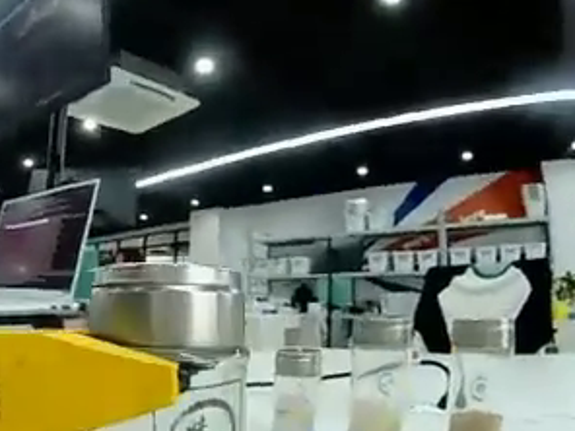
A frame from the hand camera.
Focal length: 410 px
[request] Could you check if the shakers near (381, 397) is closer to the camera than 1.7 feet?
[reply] yes
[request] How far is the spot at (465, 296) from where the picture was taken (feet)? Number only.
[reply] 3.8
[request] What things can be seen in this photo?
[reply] In view are a yellow gripper finger, an open laptop, glass jars with metal lids, a black and white shirt, shelves holding white bins, and ceiling lights.
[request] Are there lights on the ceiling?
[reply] Yes, there are several lights on the dark ceiling.
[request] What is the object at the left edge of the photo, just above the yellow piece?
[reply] It is an open laptop with a dark screen.
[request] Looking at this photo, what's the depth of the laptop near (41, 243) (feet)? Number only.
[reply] 2.3
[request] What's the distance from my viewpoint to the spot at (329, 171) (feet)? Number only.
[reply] 19.5
